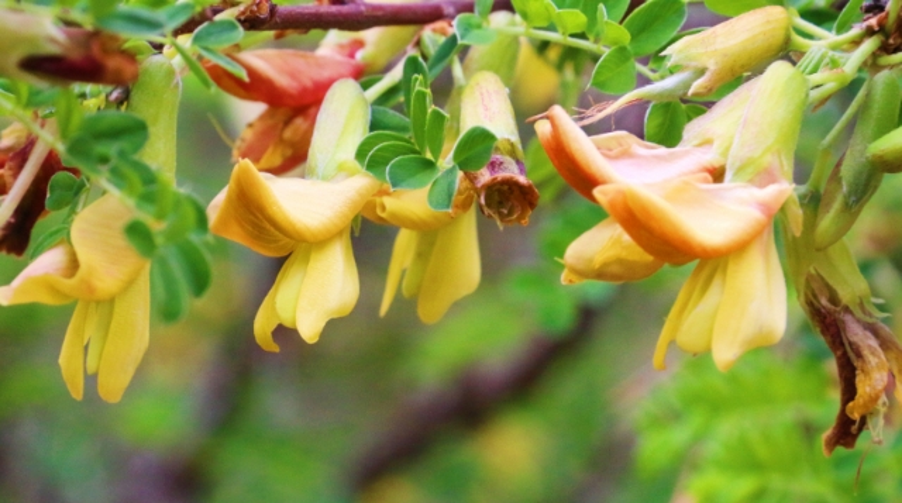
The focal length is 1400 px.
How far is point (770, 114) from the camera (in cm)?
13.1
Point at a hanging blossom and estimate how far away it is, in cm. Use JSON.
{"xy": [694, 212], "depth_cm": 12.0}
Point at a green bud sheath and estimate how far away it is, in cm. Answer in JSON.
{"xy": [857, 162], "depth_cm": 13.5}
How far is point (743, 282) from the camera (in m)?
0.123
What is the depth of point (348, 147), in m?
0.145
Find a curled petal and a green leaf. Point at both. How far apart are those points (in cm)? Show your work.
Curled petal: at (692, 216), depth: about 12.0 cm
Green leaf: at (168, 286), depth: about 11.9 cm
Offset across the image: about 4.5 cm
Depth offset = 12.0 - 11.9 = 0.1 cm
Straight-line distance = sqrt(offset across the image^2 + depth offset^2) = sqrt(4.5^2 + 0.1^2) = 4.5 cm
